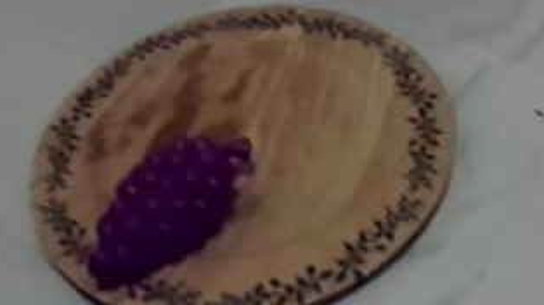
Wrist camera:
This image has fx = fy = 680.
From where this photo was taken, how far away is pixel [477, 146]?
~450 millimetres.
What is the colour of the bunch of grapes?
Purple
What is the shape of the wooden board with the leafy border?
Round
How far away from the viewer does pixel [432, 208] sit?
~403 millimetres.
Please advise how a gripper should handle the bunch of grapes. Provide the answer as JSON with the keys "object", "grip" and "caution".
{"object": "bunch of grapes", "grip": "Close the jaws gently around the middle of the bunch and lift it straight up.", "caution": "Avoid squeezing hard or dragging it across the board."}
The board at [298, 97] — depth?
~503 millimetres.
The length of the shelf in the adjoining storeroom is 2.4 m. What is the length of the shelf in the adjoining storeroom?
The shelf in the adjoining storeroom is 2.4 m long.
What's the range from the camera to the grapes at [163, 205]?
~391 millimetres.
